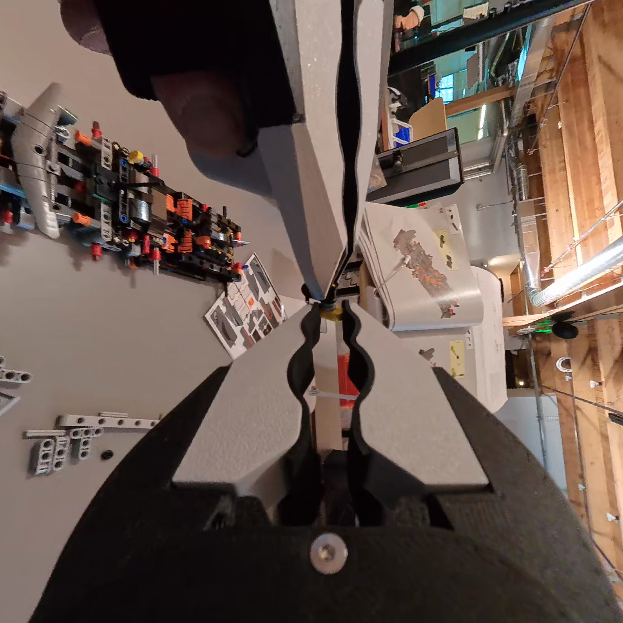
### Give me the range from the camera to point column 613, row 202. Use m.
around 3.896 m

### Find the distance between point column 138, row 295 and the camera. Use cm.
around 31.8 cm

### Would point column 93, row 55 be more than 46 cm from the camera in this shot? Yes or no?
no

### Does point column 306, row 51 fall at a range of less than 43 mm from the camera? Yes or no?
no

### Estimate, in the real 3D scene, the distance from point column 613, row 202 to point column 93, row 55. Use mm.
around 5545 mm

